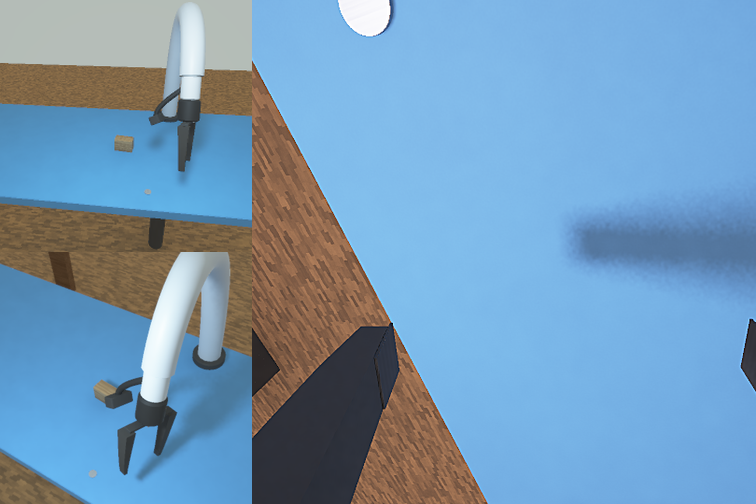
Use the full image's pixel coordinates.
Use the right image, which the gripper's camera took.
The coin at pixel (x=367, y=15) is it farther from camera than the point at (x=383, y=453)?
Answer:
Nope
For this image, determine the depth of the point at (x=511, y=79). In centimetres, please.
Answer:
16
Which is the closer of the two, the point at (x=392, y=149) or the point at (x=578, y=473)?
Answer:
point at (x=392, y=149)
